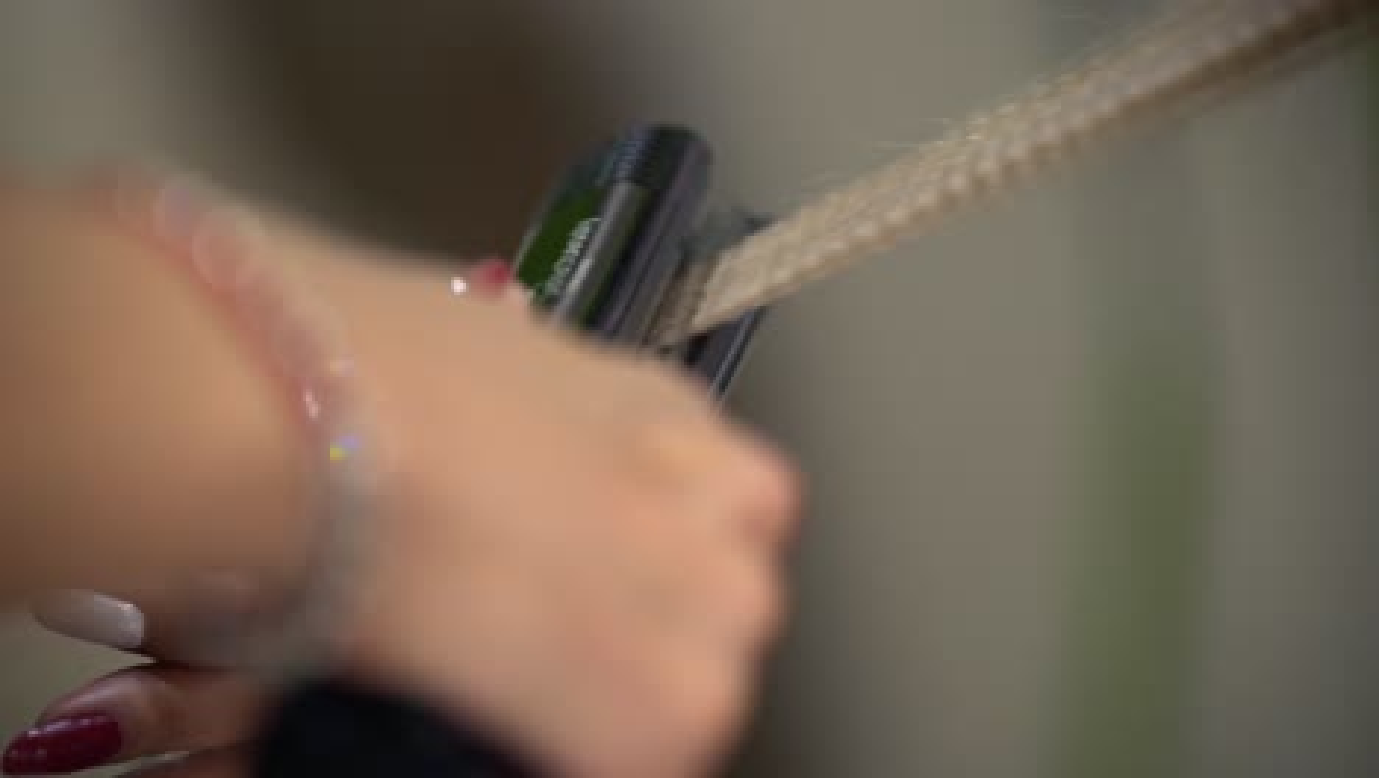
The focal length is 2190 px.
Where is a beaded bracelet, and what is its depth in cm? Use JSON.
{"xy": [299, 369], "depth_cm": 26.6}
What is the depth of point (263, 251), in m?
0.272
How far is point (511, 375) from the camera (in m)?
0.277
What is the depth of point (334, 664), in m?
0.272
